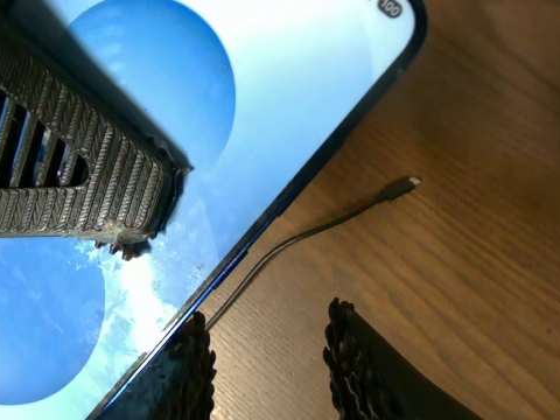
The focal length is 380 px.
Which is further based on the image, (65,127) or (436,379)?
(436,379)

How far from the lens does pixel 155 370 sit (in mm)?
68

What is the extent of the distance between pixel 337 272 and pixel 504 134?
0.160m

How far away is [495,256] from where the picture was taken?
280mm

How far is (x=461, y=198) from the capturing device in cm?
28.8

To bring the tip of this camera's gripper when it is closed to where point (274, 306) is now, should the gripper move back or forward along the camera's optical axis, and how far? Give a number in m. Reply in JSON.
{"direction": "forward", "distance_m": 0.200}

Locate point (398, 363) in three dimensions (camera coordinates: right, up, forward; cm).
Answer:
(2.0, -2.6, 6.7)

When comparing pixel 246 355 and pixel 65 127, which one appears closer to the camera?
pixel 65 127

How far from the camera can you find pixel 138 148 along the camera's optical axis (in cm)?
6.9

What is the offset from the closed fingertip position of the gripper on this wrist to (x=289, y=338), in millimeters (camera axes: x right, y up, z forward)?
(14, -64, 195)

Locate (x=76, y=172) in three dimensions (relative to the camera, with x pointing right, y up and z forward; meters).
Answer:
(-0.038, 0.007, 0.068)

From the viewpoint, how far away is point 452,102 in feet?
0.976

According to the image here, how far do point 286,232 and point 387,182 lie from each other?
0.284ft

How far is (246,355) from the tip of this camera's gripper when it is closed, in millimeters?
213

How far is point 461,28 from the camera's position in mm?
304

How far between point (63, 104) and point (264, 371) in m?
0.266

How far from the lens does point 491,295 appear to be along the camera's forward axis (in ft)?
0.908

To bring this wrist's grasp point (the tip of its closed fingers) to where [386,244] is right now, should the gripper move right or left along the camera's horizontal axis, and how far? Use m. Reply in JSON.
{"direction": "right", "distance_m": 0.086}

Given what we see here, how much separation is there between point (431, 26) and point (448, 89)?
5.5 cm

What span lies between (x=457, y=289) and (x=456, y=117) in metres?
0.129

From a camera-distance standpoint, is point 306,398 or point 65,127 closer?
point 65,127

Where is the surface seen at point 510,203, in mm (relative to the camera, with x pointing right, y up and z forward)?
(165, 5, 283)

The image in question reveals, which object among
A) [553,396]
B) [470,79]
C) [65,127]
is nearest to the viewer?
[65,127]

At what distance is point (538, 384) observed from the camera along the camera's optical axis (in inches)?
10.49

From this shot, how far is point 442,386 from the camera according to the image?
0.273m

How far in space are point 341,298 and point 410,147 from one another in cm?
12.6

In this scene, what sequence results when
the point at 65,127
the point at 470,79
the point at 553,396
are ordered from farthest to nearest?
1. the point at 470,79
2. the point at 553,396
3. the point at 65,127
